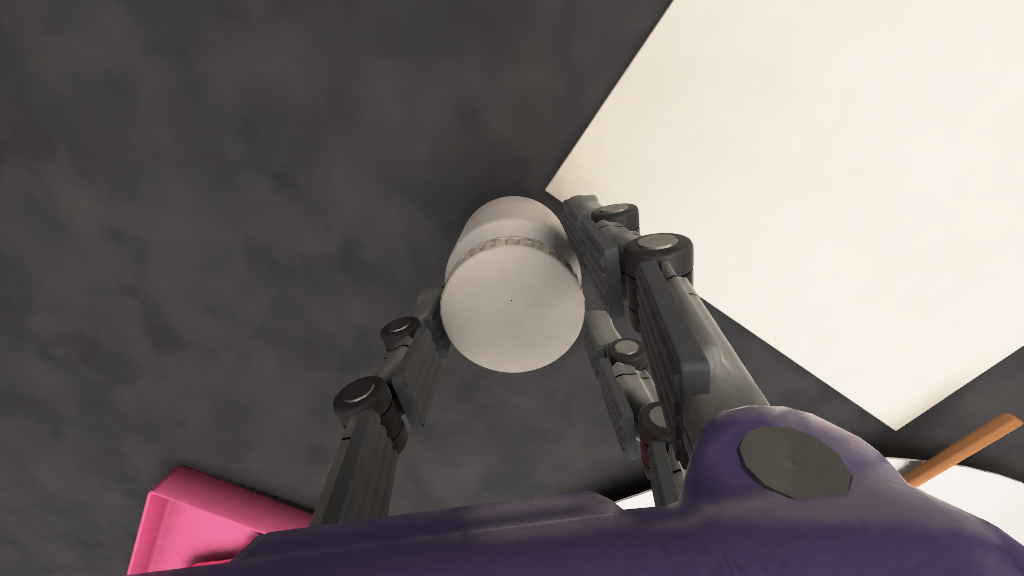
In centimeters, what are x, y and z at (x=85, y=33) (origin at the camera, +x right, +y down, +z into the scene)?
(-21.8, -13.0, 18.3)

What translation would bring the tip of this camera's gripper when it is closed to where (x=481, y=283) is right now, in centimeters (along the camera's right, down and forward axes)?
(-1.1, -1.2, -1.9)

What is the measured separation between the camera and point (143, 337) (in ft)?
0.850

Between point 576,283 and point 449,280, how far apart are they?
0.045m

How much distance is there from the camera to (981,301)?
0.236 m

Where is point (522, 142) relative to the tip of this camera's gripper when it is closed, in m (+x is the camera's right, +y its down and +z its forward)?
(0.005, -0.092, 0.056)

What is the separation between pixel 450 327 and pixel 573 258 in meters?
0.057

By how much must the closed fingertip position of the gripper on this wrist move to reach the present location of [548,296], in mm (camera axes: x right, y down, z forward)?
(13, -7, -17)

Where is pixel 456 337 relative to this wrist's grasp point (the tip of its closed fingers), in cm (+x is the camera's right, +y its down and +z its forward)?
(-2.2, 0.9, -0.9)

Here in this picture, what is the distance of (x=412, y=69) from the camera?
0.617 ft

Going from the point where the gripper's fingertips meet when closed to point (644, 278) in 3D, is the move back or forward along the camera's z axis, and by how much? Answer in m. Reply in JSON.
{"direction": "back", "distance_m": 0.076}

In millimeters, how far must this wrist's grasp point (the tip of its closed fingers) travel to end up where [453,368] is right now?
138

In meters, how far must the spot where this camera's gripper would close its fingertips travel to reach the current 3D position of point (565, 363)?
0.132

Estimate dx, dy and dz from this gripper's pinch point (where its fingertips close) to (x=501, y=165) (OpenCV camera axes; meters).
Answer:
(-0.007, -0.081, 0.061)

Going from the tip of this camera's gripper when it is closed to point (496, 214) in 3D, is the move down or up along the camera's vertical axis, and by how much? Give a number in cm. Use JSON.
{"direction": "up", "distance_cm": 4.2}

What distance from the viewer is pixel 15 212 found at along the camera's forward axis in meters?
0.222

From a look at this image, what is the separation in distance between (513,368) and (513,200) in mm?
83

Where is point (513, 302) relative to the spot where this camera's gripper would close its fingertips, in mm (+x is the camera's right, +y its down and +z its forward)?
(0, -5, -16)

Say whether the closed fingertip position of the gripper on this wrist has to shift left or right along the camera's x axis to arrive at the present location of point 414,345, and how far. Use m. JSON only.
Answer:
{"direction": "left", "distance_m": 0.033}

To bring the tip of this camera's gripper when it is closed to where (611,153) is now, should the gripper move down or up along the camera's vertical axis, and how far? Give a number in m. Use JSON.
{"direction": "up", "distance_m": 0.086}
